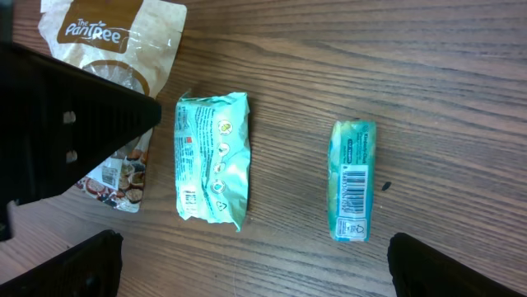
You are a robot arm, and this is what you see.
**Question:** Quick one: tapping the mint-green packet at x=354, y=135 to move it nearer the brown snack pouch at x=112, y=36. right or left side, as seen in the image?
**Answer:** right

**Question:** Is the list [the brown snack pouch at x=112, y=36, the mint-green packet at x=354, y=135] already sorted by image x from smallest to largest, with x growing rightward?
**Answer:** yes

